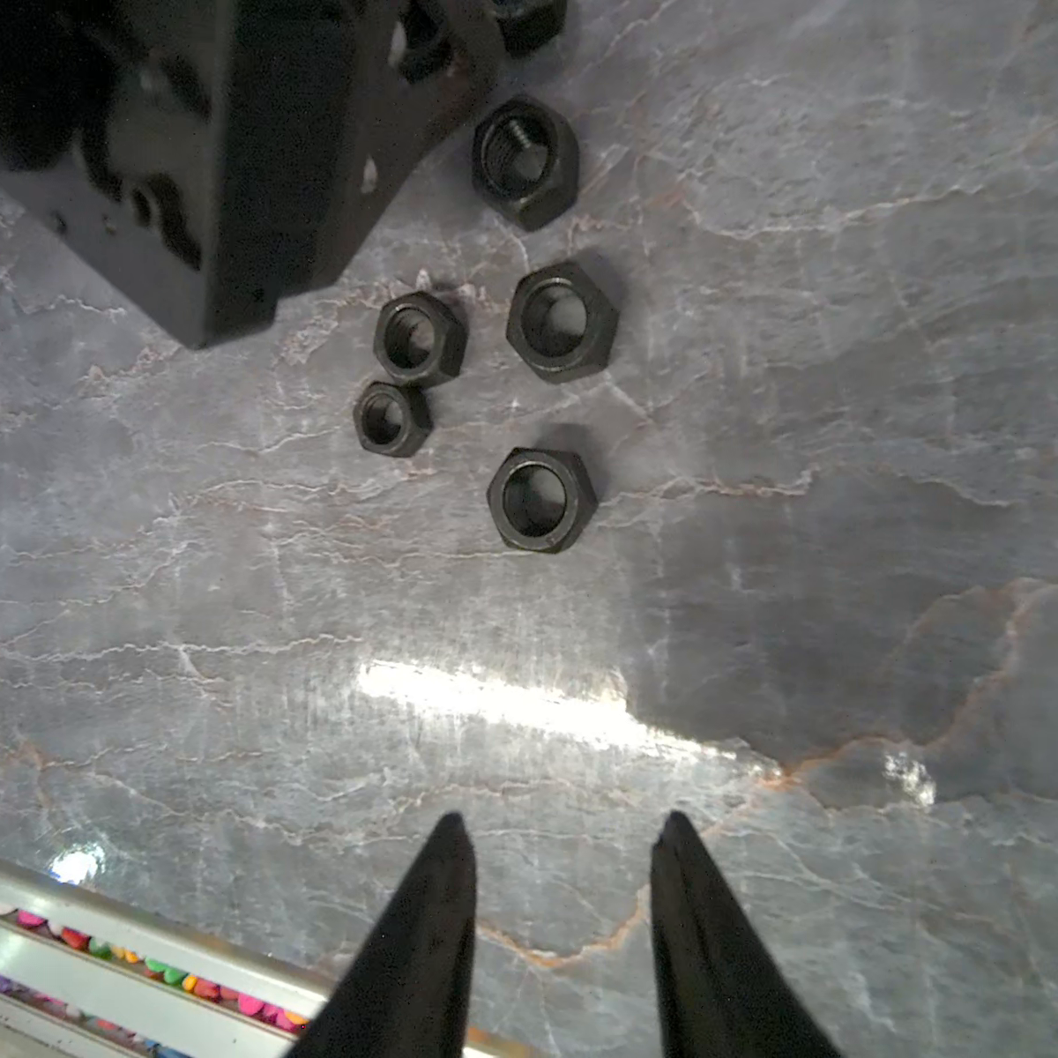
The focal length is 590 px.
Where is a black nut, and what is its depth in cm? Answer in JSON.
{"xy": [562, 339], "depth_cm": 14.9}
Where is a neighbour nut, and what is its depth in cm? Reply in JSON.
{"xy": [420, 332], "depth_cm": 16.0}
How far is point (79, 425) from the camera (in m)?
0.200
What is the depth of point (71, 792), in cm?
21.1
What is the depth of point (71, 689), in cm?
20.8
